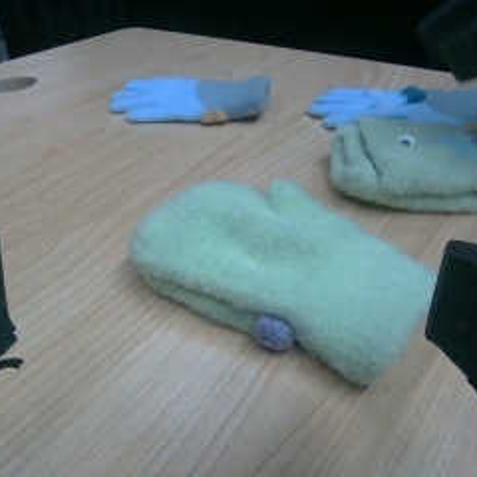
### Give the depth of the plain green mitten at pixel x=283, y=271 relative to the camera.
0.165m

